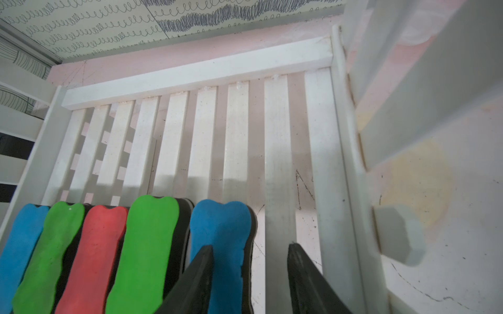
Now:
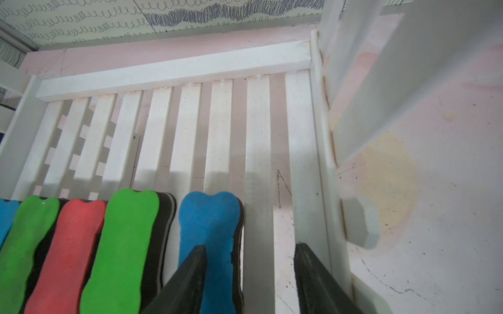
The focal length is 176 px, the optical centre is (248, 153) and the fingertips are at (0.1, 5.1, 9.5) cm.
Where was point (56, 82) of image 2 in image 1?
[79, 91]
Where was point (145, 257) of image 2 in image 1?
[166, 265]
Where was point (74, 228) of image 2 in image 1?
[98, 234]
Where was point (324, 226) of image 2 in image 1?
[352, 236]
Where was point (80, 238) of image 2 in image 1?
[104, 244]
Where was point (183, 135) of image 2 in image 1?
[200, 140]
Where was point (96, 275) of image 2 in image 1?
[120, 282]
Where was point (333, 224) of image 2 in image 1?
[365, 235]
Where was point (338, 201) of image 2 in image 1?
[369, 209]
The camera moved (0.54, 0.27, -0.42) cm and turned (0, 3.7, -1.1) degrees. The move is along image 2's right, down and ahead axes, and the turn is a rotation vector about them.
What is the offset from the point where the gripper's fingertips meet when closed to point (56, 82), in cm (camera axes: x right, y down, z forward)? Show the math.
In image 1: (79, 91)
Lens distortion: small
With the camera's turn undone = (79, 91) rotated by (0, -3.7, 1.1) degrees = (57, 83)
Disparity in x = 57 − 56 = 1 px, too small to triangulate
Estimated depth ≈ 18.3 cm
Right of the camera ≈ -20.1 cm
Down from the camera ≈ -6.9 cm
From the fingertips = (right, down, depth) − fingertips = (-20.1, -6.9, 18.3) − (0.1, 5.1, 9.5) = (-20.2, -12.0, 8.8) cm
If I closed now, would that point be between the fingertips? no
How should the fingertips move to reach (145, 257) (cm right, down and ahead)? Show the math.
In image 1: (166, 265)
Lens distortion: small
With the camera's turn undone = (166, 265) rotated by (0, -3.7, 1.1) degrees = (149, 267)
Disparity in y = 267 − 257 = 10 px
Pixels from centre = 267 − 153 = 114 px
Depth = (focal length × move down − pixels from centre × move ahead) / disparity = (176 × 0.27 − 114 × (-0.42)) / 10 = (47.52 − (-47.88)) / 10 = 95.4 / 10 = 9.5 cm
Right of the camera ≈ -5.6 cm
Down from the camera ≈ 5.3 cm
From the fingertips = (right, down, depth) − fingertips = (-5.6, 5.3, 9.5) − (0.1, 5.1, 9.5) = (-5.7, 0.2, 0.0) cm
If I closed now, would that point be between the fingertips? no
